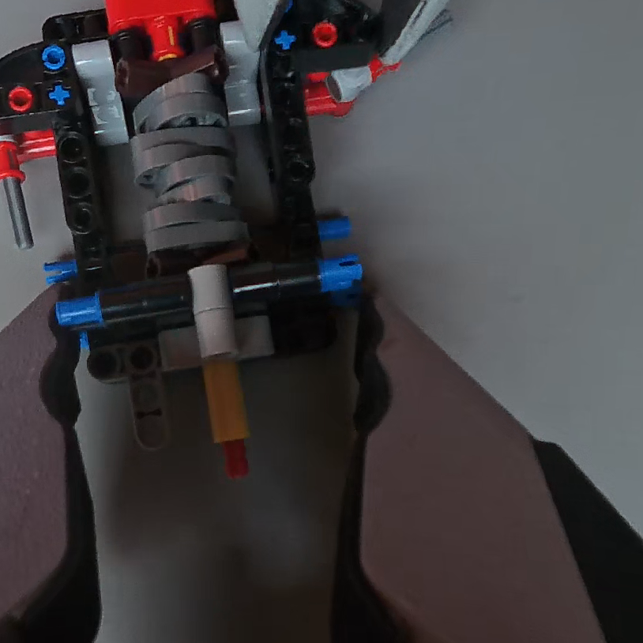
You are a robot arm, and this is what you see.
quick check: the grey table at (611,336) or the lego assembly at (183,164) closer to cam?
lego assembly
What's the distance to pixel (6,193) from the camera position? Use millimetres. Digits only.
133
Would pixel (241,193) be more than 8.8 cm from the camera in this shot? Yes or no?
yes
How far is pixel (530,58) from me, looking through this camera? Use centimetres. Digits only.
17.7
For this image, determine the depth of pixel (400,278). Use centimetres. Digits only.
16.1
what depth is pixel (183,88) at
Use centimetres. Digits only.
12.7
